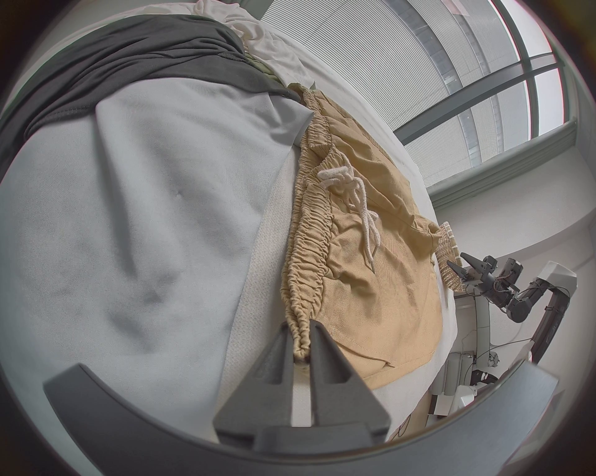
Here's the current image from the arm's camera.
Point [170, 176] is less than 3.1 cm from camera, true?
no
Which one's nearer, point [415, 308] or point [218, 161]?
point [218, 161]
distance camera point [226, 103]
A rough figure will do.
approx. 9 cm
I need to know which is nearer the camera, point [318, 247] or point [248, 363].
point [248, 363]
Find the depth of point [282, 239]. A rough figure will do.
approx. 11 cm
need distance point [218, 161] to point [318, 247]
A rough figure will do.
approx. 8 cm
